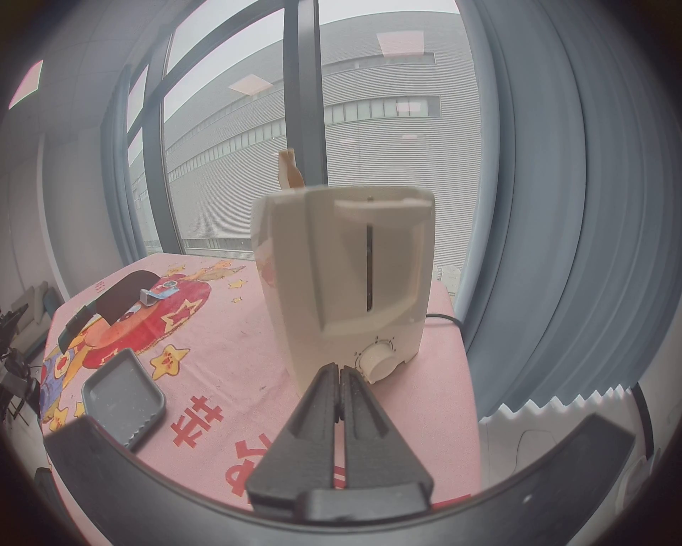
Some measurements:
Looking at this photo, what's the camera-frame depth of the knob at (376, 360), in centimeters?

12.6 cm or so.

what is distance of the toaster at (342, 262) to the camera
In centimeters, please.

It's roughly 10.2 cm from the lens.

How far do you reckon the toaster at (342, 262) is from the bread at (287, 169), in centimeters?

I'd say 9.3 cm.

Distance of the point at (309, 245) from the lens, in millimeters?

Close to 91 mm.

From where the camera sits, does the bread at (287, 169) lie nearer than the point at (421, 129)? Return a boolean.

True

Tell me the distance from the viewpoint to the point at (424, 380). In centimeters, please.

15.3 cm or so.

